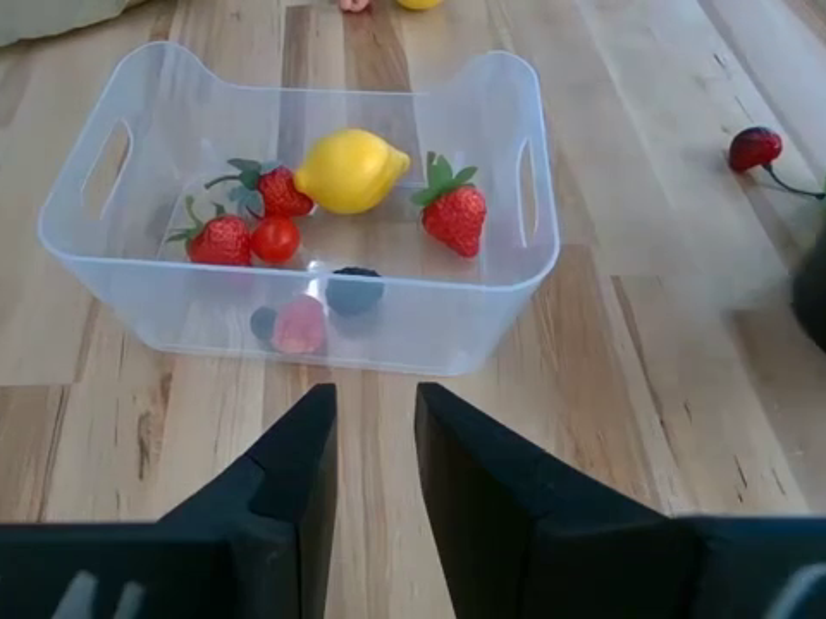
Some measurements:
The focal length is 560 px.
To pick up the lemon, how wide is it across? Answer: 45 mm.
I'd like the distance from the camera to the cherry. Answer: 316 mm.
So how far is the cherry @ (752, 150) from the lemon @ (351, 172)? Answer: 235 mm.
